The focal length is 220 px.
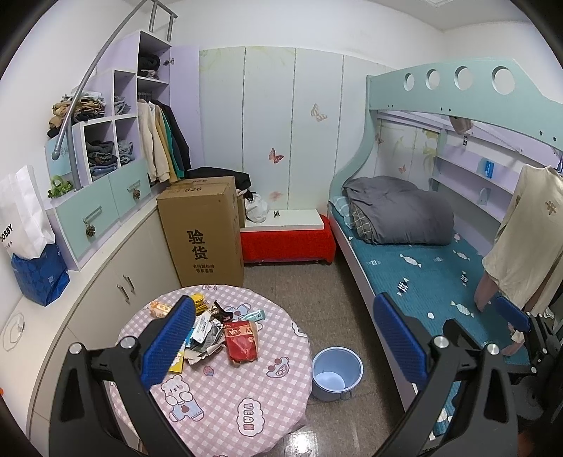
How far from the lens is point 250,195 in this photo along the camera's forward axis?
173.7cm

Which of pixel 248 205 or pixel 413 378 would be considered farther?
pixel 248 205

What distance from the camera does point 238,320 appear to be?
58.0cm

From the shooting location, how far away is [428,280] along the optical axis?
108.0 cm

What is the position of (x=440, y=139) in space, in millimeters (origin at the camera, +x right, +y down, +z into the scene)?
(1595, -970, 1607)

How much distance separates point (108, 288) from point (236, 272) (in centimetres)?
88.8

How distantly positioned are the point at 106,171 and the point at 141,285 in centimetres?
62.2

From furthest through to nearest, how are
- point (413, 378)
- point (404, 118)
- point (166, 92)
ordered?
point (404, 118)
point (166, 92)
point (413, 378)

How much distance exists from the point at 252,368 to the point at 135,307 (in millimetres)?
792

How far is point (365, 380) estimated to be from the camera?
38.06 inches

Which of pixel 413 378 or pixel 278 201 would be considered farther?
pixel 278 201

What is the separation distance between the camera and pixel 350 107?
152.5 centimetres

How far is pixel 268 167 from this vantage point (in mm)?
1775

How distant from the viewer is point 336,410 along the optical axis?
82.7 centimetres

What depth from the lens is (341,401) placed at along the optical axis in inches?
34.34

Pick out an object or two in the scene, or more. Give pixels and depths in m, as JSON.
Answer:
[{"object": "brown speckled floor", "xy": [303, 292], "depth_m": 1.620}, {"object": "big box", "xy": [202, 234], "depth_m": 1.244}, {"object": "round table", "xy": [225, 404], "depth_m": 0.359}, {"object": "blanket", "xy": [401, 216], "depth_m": 1.330}, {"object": "red snack bag", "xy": [243, 339], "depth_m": 0.480}, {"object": "bed sheet", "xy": [433, 281], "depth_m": 1.065}]

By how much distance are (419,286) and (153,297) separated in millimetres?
1551

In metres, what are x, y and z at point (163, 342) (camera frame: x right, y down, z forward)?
(-0.055, 0.049, 0.079)
